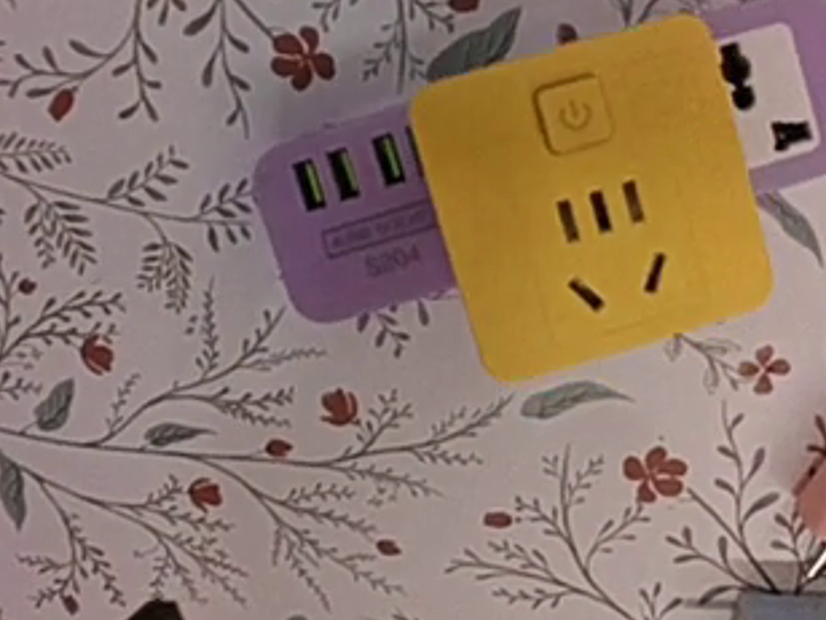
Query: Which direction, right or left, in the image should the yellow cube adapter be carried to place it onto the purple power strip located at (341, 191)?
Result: Left
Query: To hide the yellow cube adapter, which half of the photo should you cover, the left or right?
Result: Right
